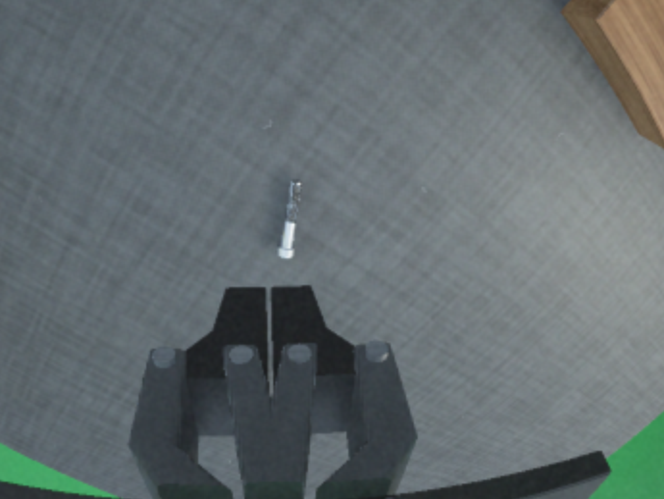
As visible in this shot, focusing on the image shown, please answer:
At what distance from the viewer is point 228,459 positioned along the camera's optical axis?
295 millimetres

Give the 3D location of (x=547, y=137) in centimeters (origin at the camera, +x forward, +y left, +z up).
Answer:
(19.5, -10.0, 4.9)

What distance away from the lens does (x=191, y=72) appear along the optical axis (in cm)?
16.2

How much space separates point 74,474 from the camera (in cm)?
30.1

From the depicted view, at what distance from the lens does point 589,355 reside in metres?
0.282

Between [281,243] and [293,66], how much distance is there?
2.97 inches

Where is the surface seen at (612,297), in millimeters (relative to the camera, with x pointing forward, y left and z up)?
(256, -176, -32)

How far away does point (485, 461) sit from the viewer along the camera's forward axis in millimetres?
335

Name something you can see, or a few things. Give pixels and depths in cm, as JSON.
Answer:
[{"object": "bolt", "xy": [289, 220], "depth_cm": 19.4}, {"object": "block", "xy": [641, 49], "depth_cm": 14.9}]

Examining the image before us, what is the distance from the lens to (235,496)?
1.064 feet

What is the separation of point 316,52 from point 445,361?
183 mm

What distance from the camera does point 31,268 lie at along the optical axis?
0.653 feet

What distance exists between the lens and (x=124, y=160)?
177 millimetres

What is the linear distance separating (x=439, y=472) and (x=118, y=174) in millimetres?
312
